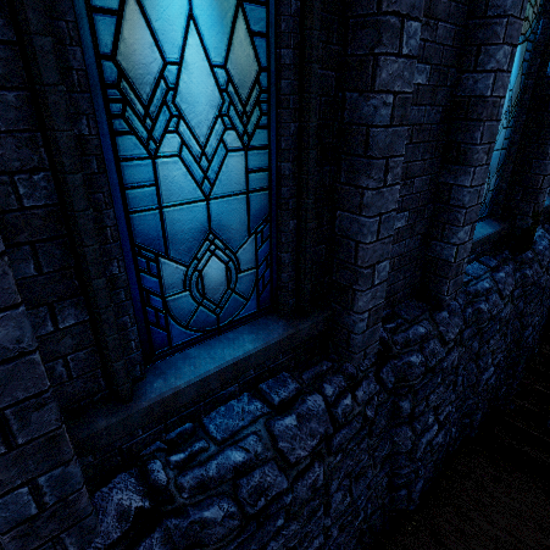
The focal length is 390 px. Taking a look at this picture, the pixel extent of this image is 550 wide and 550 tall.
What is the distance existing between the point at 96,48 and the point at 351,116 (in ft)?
6.24

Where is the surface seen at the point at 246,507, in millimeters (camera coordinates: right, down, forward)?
(-226, 1942, 3165)

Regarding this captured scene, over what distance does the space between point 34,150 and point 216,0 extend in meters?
1.41

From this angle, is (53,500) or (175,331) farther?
(175,331)

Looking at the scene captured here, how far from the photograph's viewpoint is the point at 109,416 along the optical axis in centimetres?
263

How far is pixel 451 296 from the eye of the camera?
207 inches

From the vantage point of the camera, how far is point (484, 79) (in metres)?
4.18

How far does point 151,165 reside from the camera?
2535 mm

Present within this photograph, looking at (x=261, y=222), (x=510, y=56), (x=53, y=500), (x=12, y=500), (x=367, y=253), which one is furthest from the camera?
(x=510, y=56)

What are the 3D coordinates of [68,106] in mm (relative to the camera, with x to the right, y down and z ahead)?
(-995, -813, 2037)

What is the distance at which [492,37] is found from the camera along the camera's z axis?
403 centimetres

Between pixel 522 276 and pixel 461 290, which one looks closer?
pixel 461 290

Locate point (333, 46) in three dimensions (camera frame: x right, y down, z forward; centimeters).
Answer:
(47, -176, 310)

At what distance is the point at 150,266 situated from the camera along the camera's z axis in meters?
2.73

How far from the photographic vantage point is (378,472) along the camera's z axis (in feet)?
16.2

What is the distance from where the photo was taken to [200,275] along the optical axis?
9.91 feet

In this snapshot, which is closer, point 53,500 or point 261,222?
point 53,500

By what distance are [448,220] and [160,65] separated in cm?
384

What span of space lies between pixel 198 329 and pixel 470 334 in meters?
4.51

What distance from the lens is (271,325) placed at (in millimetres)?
3568

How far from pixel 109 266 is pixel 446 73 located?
4.00 m

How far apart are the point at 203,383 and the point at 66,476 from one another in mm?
1065

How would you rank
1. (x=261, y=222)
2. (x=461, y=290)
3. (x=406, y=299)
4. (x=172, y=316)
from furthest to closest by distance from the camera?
(x=461, y=290)
(x=406, y=299)
(x=261, y=222)
(x=172, y=316)
